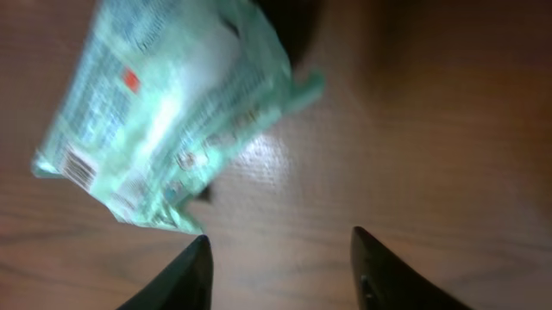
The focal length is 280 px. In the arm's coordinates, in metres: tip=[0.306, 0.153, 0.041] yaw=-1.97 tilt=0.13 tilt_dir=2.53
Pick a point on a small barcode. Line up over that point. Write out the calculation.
Small barcode: pixel (78, 170)
Going straight down, the gripper lands at: (277, 165)
Gap right in the image ≈ -0.081 m
Gap up in the image ≈ 0.014 m
Image right, in the arm's axes = (cos(yaw), sin(yaw)) = (cos(-1.97), sin(-1.97)) = (-0.389, -0.921)
Image up, in the arm's axes = (-sin(yaw), cos(yaw)) = (0.921, -0.389)
Move = gap right · image right + gap up · image up = -0.081 · (-0.389, -0.921) + 0.014 · (0.921, -0.389) = (0.044, 0.069) m
Goal = tip + move = (0.306, 0.153) + (0.044, 0.069) = (0.350, 0.222) m
Distance to move = √(0.044² + 0.069²) = 0.082 m
Lined up before moving (within 0.02 m)? 0.082 ≥ 0.02, so no
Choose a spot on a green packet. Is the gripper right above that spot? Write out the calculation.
Green packet: pixel (183, 85)
Going straight down, the gripper lands at: (277, 165)
Gap right in the image ≈ -0.027 m
Gap up in the image ≈ 0.053 m
Image right, in the arm's axes = (cos(yaw), sin(yaw)) = (cos(-1.97), sin(-1.97)) = (-0.389, -0.921)
Image up, in the arm's axes = (-sin(yaw), cos(yaw)) = (0.921, -0.389)
Move = gap right · image right + gap up · image up = -0.027 · (-0.389, -0.921) + 0.053 · (0.921, -0.389) = (0.059, 0.004) m
Goal = tip + move = (0.306, 0.153) + (0.059, 0.004) = (0.365, 0.157) m
Distance to move = √(0.059² + 0.004²) = 0.059 m
Lined up (within 0.02 m)? 0.059 ≥ 0.02, so no
